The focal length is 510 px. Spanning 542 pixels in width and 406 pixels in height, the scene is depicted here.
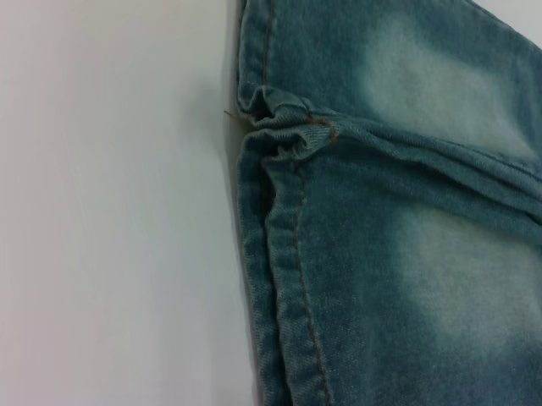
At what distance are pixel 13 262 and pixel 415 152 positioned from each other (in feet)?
0.612

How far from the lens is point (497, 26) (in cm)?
39.8

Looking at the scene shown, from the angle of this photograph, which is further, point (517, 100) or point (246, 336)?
point (517, 100)

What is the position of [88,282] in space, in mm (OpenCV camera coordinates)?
(-56, 25, 165)

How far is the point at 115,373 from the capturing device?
6.41 inches

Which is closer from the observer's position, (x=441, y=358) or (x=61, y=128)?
(x=61, y=128)

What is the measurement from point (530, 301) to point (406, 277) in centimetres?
11.7

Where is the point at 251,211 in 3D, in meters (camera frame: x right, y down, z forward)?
(-0.006, 0.002, 0.214)

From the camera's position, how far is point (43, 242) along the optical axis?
0.160 meters

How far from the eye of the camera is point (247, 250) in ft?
0.677

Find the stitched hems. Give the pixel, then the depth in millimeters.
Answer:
[284, 279], 211 millimeters

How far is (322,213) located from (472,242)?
4.74 inches

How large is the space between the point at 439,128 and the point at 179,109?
0.590 feet

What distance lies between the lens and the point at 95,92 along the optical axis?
7.24 inches

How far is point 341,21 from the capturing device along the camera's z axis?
287 mm

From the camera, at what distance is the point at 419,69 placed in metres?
0.322

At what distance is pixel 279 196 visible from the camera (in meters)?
0.219

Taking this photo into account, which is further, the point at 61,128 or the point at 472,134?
the point at 472,134
